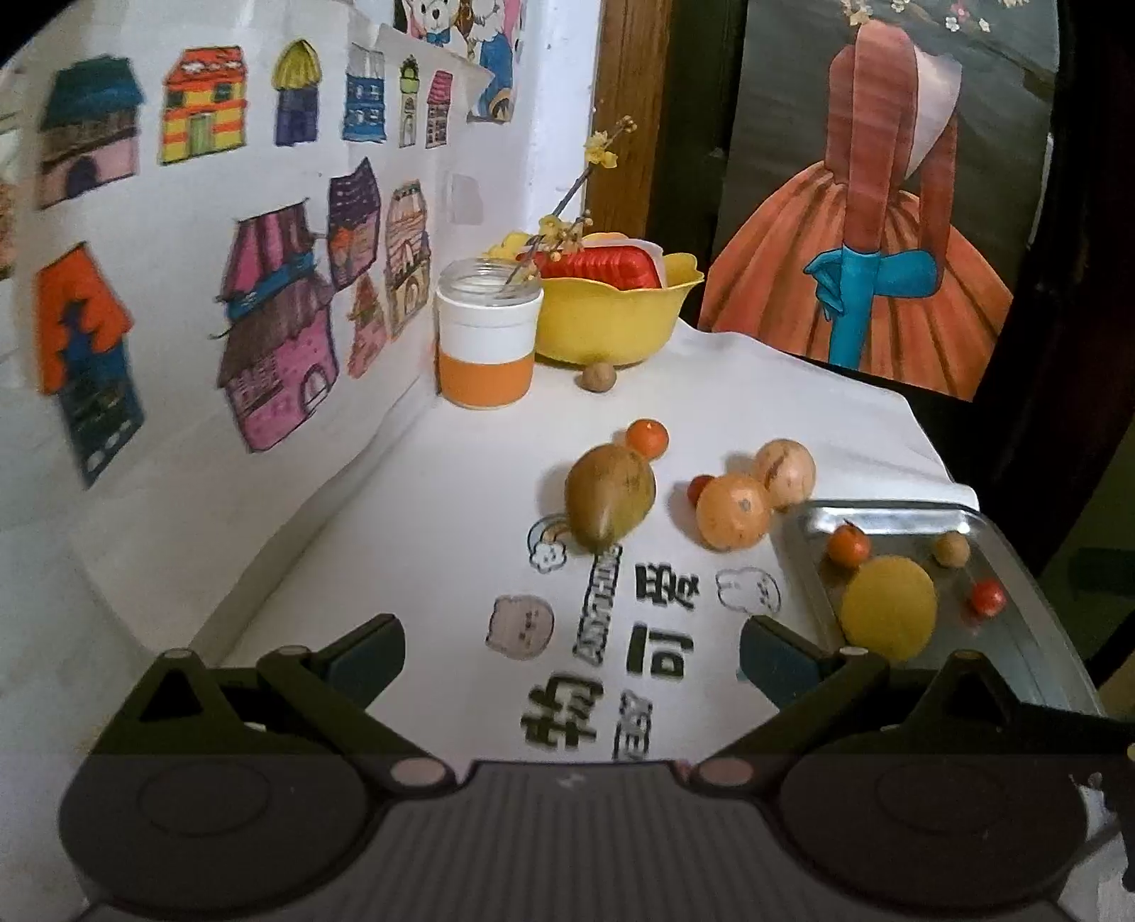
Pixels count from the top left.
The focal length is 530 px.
Question: What is the depth value of the printed white tablecloth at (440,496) (m)? Reply in plain English.
Answer: About 0.330 metres from the camera.

Question: Please identify which of the dimpled yellow lemon and the speckled tan fruit at (783,473) is nearest the camera. Reply in plain English.
Answer: The dimpled yellow lemon, I think.

Question: is the smooth olive-brown oval fruit at (609,493) thinner than 0.04 metres across
Answer: Nope.

